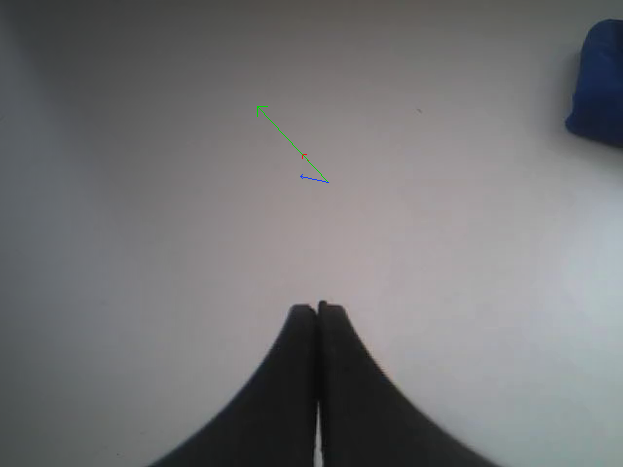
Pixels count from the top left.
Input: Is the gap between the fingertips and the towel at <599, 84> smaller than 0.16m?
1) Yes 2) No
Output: 2
